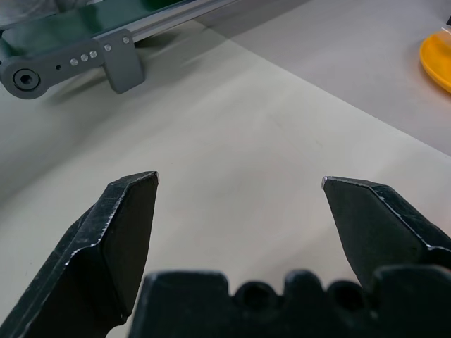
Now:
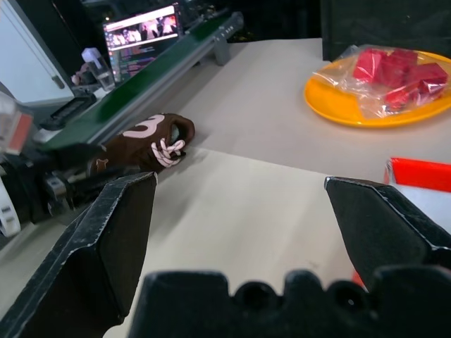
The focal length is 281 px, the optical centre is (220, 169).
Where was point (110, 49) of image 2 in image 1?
out of view
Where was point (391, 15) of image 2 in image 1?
out of view
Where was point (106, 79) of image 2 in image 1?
out of view
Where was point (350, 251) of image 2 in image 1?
on the gripper
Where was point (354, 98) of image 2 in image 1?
out of view
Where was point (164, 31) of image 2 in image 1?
out of view
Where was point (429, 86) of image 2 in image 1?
out of view
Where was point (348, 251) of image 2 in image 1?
on the gripper
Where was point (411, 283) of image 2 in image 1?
on the gripper
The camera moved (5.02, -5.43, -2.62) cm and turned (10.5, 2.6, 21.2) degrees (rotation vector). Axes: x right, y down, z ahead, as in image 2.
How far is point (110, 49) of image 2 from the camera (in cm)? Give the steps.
Same point in image 1: out of view, so can't triangulate
Depth by eye: about 86.1 cm
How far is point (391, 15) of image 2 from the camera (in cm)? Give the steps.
Same point in image 1: out of view, so can't triangulate
Depth by eye: about 37.5 cm
